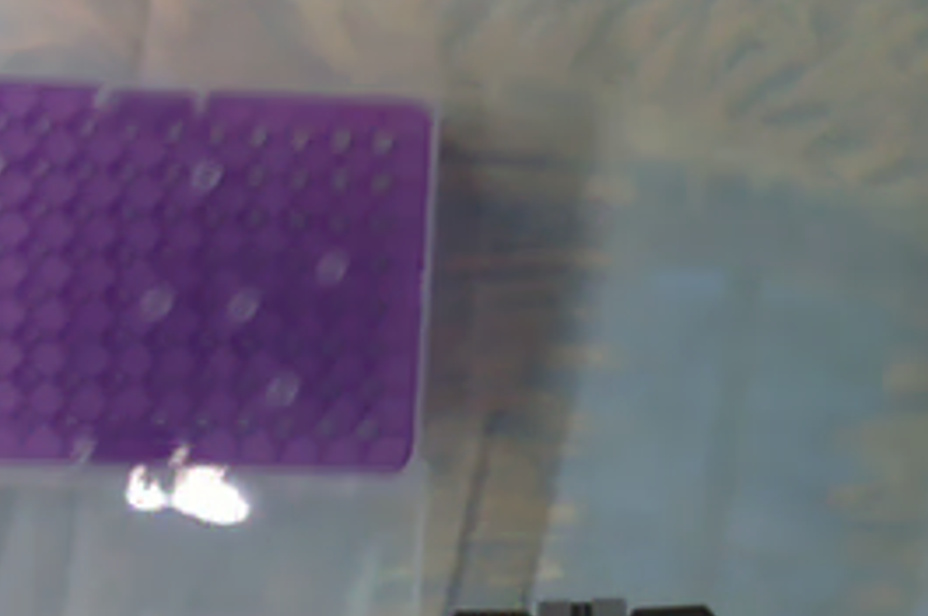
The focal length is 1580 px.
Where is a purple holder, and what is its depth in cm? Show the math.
Pixel: (138, 257)
Edge pixels: (127, 459), (145, 92)
Size in the image = sqrt((145 - 127)^2 + (459 - 92)^2) = 367 px
Real size ≈ 7.8 cm
Depth = focal length * real size / size in the image = 1580 * 7.8 / 367 = 33.6 cm
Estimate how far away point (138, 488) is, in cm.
38.2
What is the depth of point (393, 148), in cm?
34.2
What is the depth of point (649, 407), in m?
0.391
